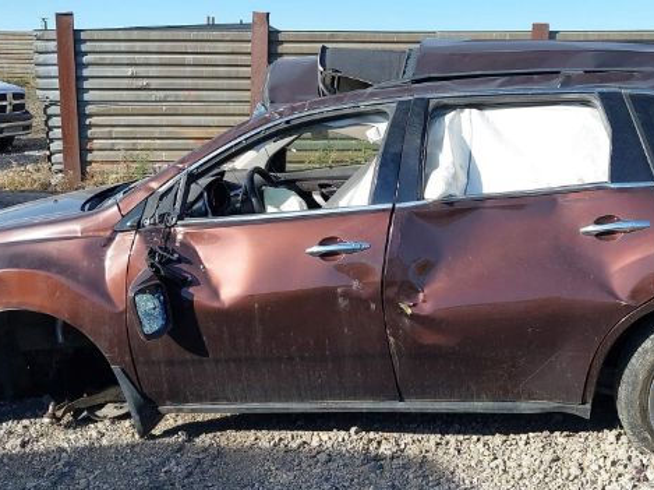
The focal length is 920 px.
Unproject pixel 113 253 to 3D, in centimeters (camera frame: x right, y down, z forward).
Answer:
(-95, 4, 426)

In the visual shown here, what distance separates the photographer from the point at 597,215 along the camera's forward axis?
12.4ft

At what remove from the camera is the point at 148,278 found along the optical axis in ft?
13.6

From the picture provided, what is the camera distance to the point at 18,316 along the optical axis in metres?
4.73

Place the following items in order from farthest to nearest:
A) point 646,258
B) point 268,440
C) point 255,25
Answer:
point 255,25
point 268,440
point 646,258

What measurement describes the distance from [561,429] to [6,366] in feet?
9.44

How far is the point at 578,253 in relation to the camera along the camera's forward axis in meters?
3.78

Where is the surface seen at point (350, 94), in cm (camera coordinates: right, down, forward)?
(11, -70, 431)

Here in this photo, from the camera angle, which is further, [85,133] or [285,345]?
[85,133]

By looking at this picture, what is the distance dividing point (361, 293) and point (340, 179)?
1.97 m

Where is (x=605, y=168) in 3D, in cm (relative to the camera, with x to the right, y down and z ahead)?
(120, -33, 389)

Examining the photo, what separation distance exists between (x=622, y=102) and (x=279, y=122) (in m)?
1.54

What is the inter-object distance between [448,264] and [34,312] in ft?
6.38

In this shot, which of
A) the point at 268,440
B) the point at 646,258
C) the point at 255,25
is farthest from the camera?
the point at 255,25

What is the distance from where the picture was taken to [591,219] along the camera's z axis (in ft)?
12.4

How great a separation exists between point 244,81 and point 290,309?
31.1 feet

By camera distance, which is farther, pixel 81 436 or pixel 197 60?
pixel 197 60

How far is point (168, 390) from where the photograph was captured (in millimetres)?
4285

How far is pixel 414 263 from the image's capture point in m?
3.91

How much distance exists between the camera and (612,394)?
406 centimetres

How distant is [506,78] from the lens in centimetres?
414

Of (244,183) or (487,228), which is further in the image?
(244,183)

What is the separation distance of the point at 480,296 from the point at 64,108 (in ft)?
34.8
